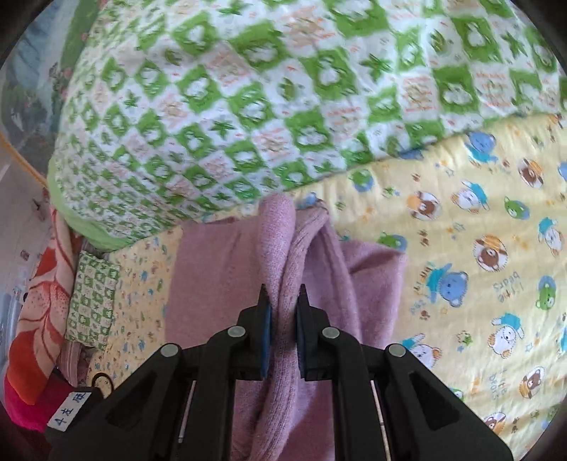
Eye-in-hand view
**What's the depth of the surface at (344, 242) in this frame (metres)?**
Around 0.187 metres

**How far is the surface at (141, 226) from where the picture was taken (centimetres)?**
Around 44.2 centimetres

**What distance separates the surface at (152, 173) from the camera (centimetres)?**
Around 26.3 centimetres

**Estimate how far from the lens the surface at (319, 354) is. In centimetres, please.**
Around 6.8 centimetres

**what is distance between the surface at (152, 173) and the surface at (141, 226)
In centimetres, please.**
Around 24.2 centimetres

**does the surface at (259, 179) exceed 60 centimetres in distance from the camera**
No

